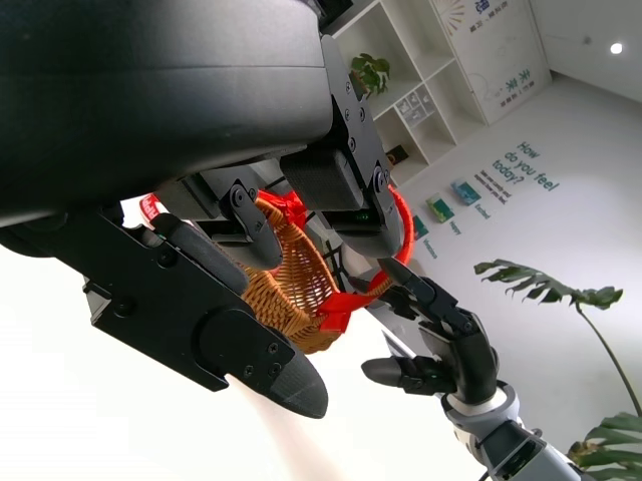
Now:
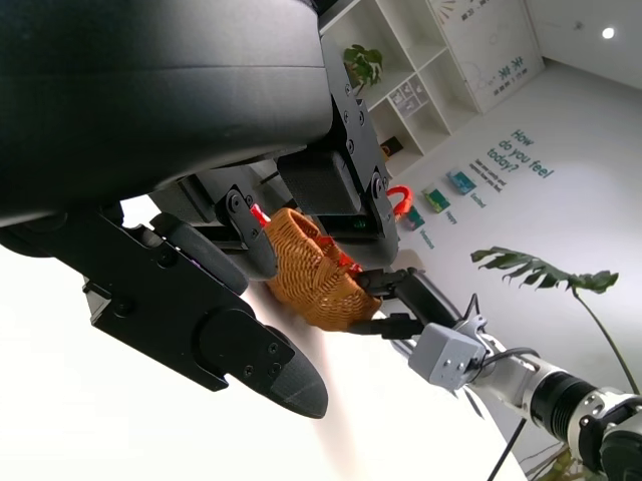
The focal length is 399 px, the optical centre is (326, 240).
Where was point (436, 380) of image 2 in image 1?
moved
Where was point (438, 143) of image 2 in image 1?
[444, 153]
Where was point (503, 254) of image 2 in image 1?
[506, 266]
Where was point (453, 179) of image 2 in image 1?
[458, 190]
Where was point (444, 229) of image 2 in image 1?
[448, 240]
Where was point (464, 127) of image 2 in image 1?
[470, 138]
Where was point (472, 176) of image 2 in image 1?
[477, 187]
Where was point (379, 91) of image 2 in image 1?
[386, 100]
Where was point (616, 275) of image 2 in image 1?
[620, 291]
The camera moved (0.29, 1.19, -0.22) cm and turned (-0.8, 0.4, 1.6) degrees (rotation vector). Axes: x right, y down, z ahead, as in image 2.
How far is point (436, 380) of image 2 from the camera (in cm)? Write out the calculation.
Same point in image 1: it moved, so can't triangulate
Depth by eye ≈ 35.7 cm
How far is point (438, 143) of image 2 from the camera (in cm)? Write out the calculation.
Same point in image 1: (444, 153)
Lens distortion: small
Corrected for the turn = (444, 153) rotated by (0.8, -0.4, -1.6) degrees = (439, 144)
Parallax in x = 439 - 438 = 1 px, too small to triangulate
Depth by eye ≈ 397.4 cm
